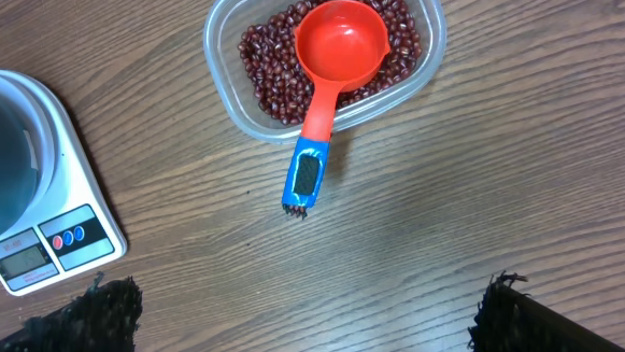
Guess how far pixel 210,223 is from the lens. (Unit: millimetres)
344 mm

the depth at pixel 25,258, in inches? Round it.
14 in

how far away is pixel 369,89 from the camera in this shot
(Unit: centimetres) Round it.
26 cm

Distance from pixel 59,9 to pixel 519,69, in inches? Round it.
17 in

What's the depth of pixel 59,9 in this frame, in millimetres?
344 mm

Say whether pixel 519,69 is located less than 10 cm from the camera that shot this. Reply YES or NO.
NO

